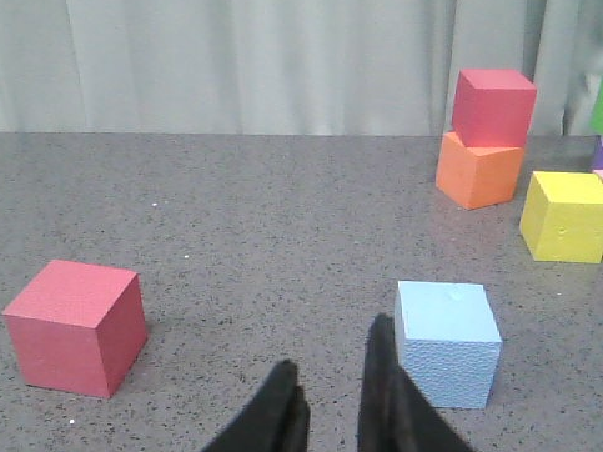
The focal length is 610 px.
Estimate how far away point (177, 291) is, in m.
0.497
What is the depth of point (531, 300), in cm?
51.1
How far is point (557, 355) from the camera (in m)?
0.457
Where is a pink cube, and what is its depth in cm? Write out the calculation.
Location: (76, 319)
Opposite edges: (2, 315), (145, 338)
Size in pixels = sqrt((145 - 2)**2 + (338 - 315)**2) = 145 px
Physical size ~ 9.3 cm
Distance from the camera = focal length * physical size / size in pixels = 610 * 9.3 / 145 = 39.1 cm
